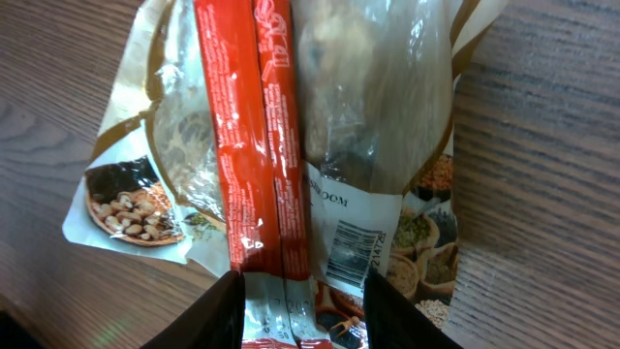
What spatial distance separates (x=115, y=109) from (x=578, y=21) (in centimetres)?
15.3

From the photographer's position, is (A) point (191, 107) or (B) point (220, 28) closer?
(B) point (220, 28)

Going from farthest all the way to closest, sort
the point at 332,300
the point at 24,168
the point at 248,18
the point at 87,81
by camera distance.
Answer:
1. the point at 24,168
2. the point at 87,81
3. the point at 332,300
4. the point at 248,18

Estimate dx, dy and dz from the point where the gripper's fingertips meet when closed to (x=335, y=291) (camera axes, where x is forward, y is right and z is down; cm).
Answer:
(0.8, 1.0, 0.4)

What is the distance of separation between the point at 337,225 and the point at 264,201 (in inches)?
0.85

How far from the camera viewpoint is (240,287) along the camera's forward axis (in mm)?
90

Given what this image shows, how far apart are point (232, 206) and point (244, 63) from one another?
0.041m

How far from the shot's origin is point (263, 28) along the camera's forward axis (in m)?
0.082

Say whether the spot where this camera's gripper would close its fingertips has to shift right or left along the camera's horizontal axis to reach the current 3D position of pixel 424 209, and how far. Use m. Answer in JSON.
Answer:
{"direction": "right", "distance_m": 0.033}

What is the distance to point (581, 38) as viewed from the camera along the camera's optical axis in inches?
3.26

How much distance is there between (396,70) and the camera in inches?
3.13

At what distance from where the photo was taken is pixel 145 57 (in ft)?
0.389

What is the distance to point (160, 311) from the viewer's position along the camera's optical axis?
0.184 metres

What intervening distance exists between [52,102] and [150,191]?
11.1 cm

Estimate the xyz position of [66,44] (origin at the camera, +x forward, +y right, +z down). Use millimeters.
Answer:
(163, -126, -68)

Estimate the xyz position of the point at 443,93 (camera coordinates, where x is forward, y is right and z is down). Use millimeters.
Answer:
(80, 35, -20)

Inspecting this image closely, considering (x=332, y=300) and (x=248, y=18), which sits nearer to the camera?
(x=248, y=18)

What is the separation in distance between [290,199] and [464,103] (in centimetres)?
6.1

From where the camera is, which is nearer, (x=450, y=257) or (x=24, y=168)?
(x=450, y=257)

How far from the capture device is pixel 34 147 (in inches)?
7.79

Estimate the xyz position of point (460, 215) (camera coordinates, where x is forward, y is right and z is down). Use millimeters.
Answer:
(104, 51, 14)

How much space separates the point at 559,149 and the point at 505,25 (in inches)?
1.53

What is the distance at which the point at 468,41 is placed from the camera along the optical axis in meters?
0.088

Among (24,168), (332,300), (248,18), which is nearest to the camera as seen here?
(248,18)

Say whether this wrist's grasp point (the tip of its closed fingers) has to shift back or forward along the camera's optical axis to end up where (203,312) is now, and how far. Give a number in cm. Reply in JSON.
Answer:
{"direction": "back", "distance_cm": 2.8}

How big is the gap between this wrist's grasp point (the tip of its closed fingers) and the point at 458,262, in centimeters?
5.4

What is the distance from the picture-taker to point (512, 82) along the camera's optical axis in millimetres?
91
